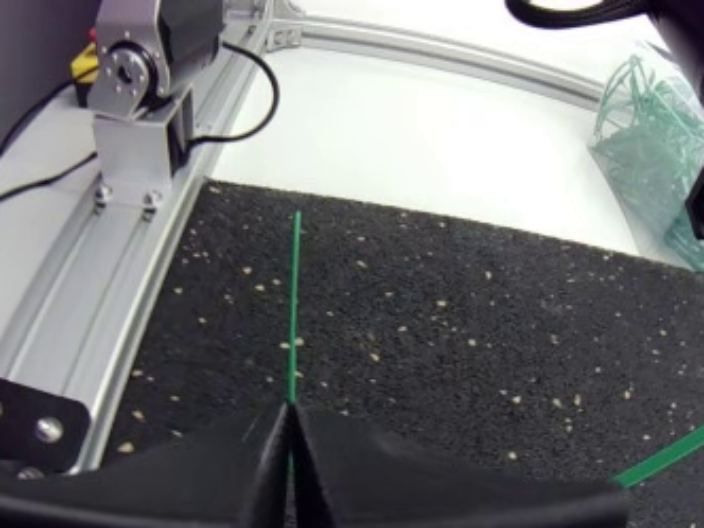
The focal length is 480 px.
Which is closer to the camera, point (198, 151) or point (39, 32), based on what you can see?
point (198, 151)

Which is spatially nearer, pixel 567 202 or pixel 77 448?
pixel 77 448

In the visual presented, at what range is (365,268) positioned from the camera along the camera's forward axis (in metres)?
0.346

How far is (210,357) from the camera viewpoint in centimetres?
27.6

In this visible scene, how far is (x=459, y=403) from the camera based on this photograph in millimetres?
283

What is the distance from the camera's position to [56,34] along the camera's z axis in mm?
1502

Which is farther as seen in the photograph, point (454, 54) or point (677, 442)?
point (454, 54)

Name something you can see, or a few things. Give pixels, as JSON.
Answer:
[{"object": "transparent bin", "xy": [658, 113]}]

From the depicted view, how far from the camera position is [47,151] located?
398mm

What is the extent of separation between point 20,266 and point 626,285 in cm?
50.7

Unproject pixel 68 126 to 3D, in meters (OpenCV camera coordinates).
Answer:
(-0.296, -0.151, 0.434)

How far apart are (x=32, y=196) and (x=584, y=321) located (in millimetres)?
474

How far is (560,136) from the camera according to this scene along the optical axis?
576 millimetres

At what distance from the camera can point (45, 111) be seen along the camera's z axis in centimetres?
45.0

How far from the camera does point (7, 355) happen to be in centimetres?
22.3

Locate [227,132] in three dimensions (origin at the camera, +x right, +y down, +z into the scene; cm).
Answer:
(-11.9, -13.0, 45.1)

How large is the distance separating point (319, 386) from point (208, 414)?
0.066 m

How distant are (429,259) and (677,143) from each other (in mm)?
284
